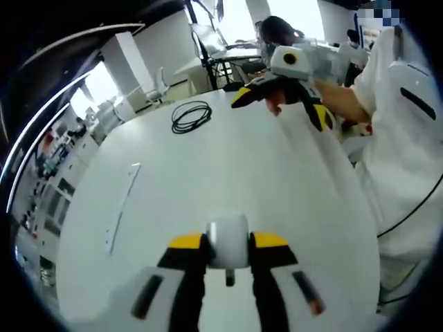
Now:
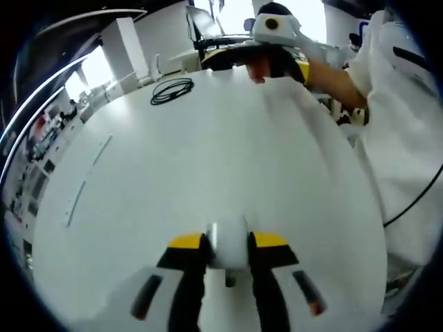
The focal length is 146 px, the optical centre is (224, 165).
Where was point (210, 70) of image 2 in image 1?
[222, 90]
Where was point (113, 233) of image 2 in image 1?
hidden
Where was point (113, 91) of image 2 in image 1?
[121, 107]
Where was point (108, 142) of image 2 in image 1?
[137, 173]
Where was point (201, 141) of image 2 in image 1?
[234, 176]
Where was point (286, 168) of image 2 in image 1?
[303, 197]
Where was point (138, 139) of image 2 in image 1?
[171, 172]
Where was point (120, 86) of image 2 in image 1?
[128, 101]
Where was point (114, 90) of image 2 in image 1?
[122, 106]
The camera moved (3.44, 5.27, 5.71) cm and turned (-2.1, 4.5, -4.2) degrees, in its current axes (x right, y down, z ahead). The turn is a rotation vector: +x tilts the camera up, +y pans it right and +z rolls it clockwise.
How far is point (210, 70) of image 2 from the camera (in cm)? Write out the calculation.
Match in image 1: (222, 90)
Lens distortion: too large to triangulate
Depth ≈ 55.4 cm
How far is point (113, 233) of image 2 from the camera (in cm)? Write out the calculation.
Match in image 1: hidden, so can't triangulate
Depth ≈ 15.2 cm
